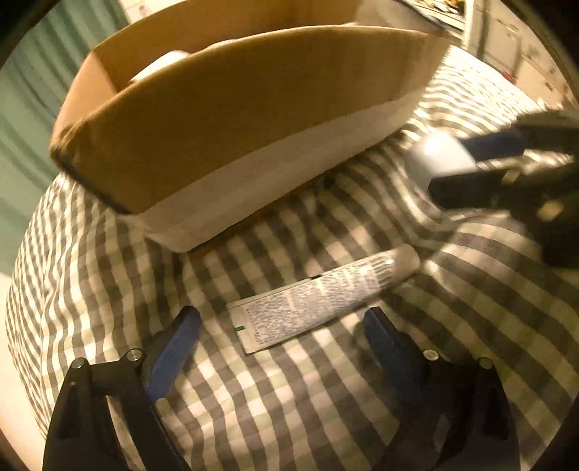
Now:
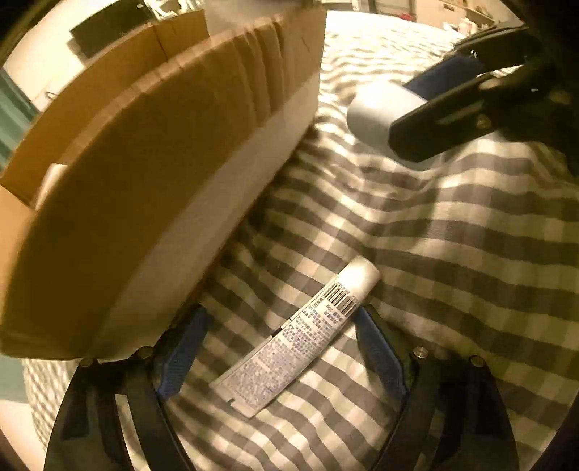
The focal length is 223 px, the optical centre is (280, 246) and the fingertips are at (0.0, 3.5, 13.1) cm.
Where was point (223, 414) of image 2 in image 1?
[225, 339]
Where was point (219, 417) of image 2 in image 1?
[219, 342]
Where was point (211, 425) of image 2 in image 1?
[207, 346]
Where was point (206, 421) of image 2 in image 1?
[205, 338]
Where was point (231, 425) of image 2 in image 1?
[226, 355]
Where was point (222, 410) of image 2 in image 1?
[226, 335]
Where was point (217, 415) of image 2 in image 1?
[218, 338]
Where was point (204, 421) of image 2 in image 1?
[204, 336]
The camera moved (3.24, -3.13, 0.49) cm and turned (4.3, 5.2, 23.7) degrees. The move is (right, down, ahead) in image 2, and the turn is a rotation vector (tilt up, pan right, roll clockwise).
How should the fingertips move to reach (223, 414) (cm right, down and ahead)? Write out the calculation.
Same point in image 1: (225, 339)
Lens distortion: too large to triangulate
Depth ~ 11.5 cm
Right of the camera ~ -3.9 cm
Down from the camera ~ 11.3 cm
Offset = (right, down, depth) - fingertips = (-3.9, 11.3, 11.5) - (0.0, 3.5, 13.1) = (-3.9, 7.8, -1.6) cm
Between the fingers? no
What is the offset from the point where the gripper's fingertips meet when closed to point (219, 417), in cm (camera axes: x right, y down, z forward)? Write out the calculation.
Same point in image 1: (219, 342)
Lens distortion: too large to triangulate
Depth ~ 11.4 cm
Right of the camera ~ -4.1 cm
Down from the camera ~ 11.6 cm
Offset = (right, down, depth) - fingertips = (-4.1, 11.6, 11.4) - (0.0, 3.5, 13.1) = (-4.1, 8.1, -1.7) cm
Between the fingers? no
